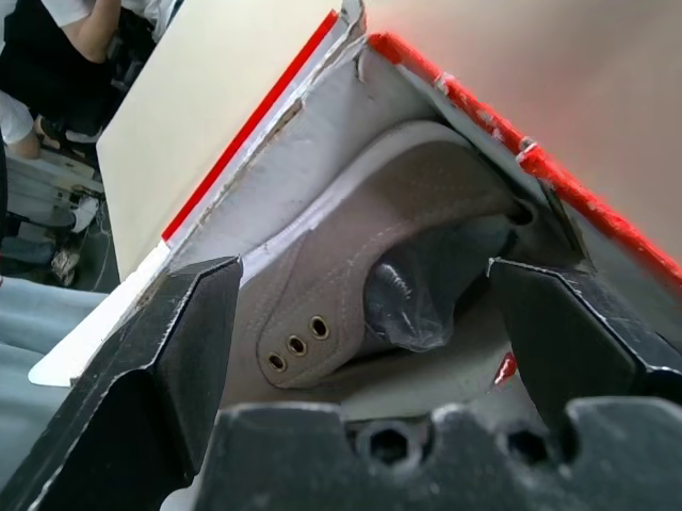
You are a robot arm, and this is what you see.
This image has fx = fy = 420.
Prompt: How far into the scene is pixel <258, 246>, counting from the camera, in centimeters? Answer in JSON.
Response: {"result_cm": 15.7}

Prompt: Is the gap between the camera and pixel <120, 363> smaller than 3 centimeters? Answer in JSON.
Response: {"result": false}

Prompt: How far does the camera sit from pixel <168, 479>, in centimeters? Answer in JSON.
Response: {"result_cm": 6.2}

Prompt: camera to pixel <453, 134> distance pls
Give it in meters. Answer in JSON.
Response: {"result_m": 0.125}

